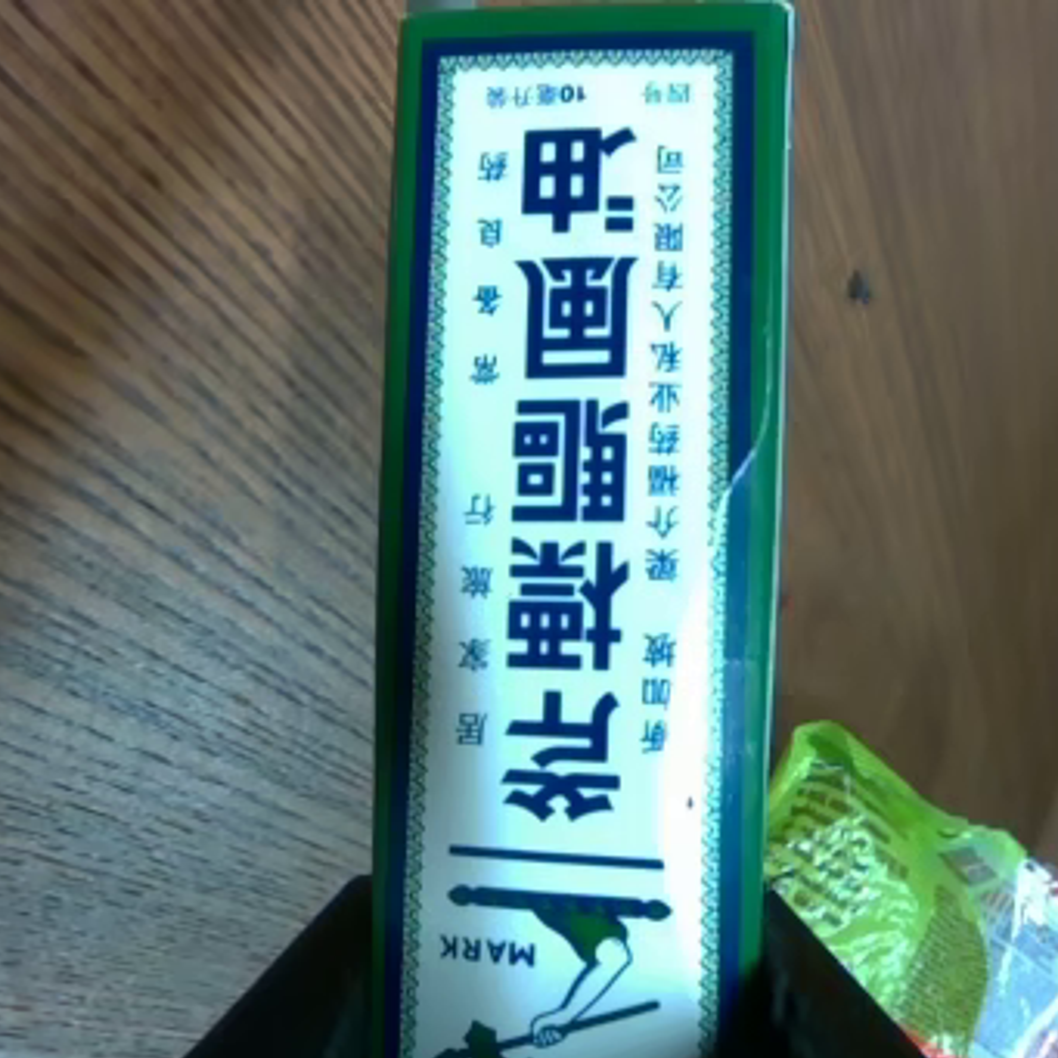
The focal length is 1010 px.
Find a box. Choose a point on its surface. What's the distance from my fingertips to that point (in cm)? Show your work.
Where the fingertips would meet: pixel (559, 925), depth ~ 9.5 cm
Box: pixel (594, 119), depth ~ 7.6 cm
Ahead = object depth - fingertip depth = 7.6 - 9.5 = -1.9 cm
Right of the fingertips ~ 0.3 cm
Down from the fingertips ~ -6.8 cm
Total distance = sqrt(ahead**2 + right**2 + down**2) = sqrt((-1.9)**2 + 0.3**2 + (-6.8)**2) = 7.1 cm
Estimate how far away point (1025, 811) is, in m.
0.660
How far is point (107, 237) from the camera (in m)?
0.100
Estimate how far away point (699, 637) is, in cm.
7.3
